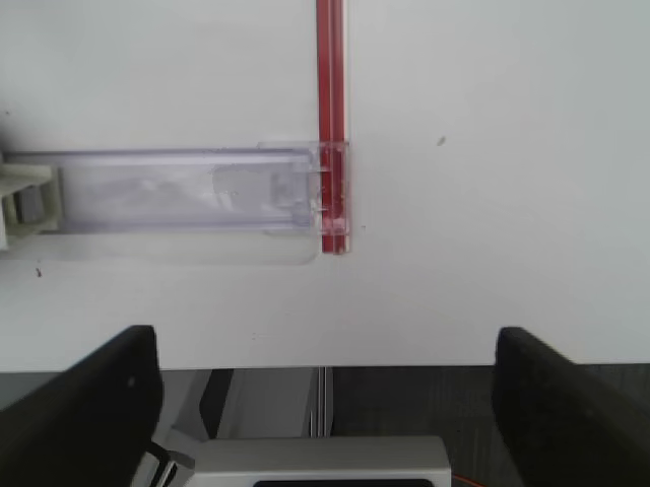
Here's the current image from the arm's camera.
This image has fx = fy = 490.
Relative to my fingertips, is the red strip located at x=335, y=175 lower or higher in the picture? The red strip located at x=335, y=175 is higher in the picture.
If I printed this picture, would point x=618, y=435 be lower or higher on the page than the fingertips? Point x=618, y=435 is lower in the picture.
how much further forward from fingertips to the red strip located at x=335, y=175 Close to 9.9 centimetres.
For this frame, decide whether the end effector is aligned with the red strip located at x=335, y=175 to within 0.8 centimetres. nope
